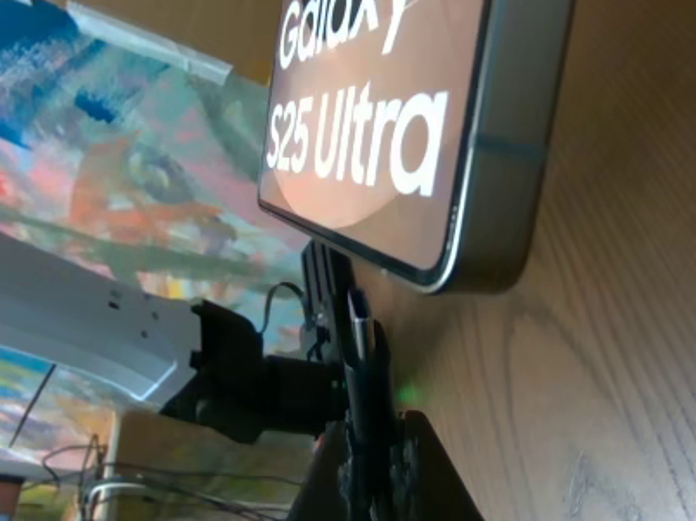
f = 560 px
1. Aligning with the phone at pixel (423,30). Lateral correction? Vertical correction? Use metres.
0.007 to the right; 0.068 up
